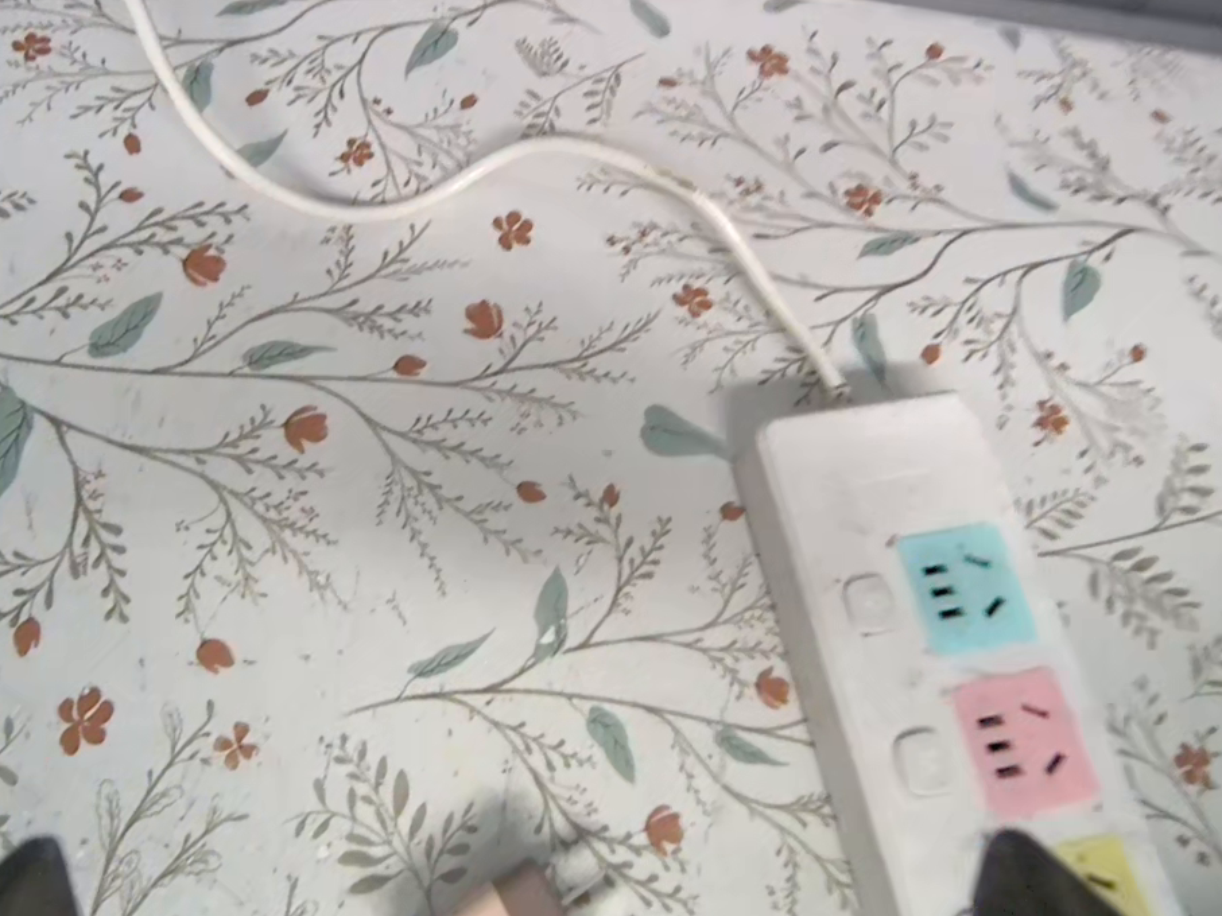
- Suppose the right side of the image were blacked out. Would the light-blue square socket block located at (973, 613) be hidden?
A. yes
B. no
- A. yes
- If air were blown at the light-blue square socket block located at (973, 613) from the outside inward toward the photo's middle, which way would the light-blue square socket block located at (973, 613) be pushed, right or left?
A. left
B. right
- A. left
- Suppose you stand behind the camera facing the same way. Which shoulder, left or right, is the white power strip located at (955, 714) farther from?
A. right
B. left
- B. left
